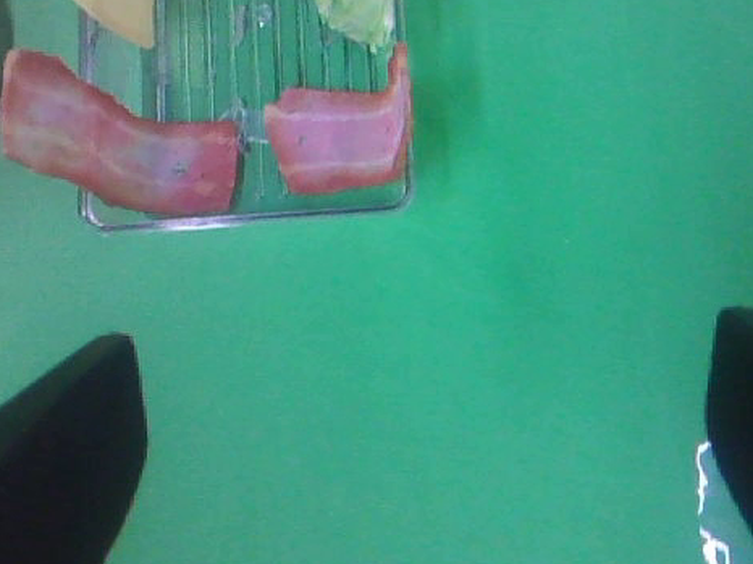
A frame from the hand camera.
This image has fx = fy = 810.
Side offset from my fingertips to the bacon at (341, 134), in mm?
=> left: 26 millimetres
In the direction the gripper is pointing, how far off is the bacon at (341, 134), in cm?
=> 24.8 centimetres
